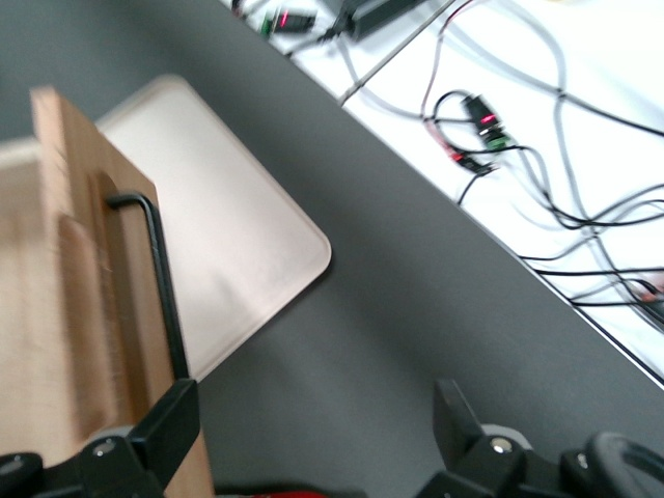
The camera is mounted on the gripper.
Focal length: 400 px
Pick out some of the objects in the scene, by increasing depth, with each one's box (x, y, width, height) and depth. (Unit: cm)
1. wooden drawer: [0, 88, 214, 408], 16.7 cm
2. beige tray: [100, 76, 231, 304], 55.2 cm
3. black power adapter: [463, 95, 46, 55], 60.2 cm
4. black power adapter: [260, 9, 56, 28], 66.1 cm

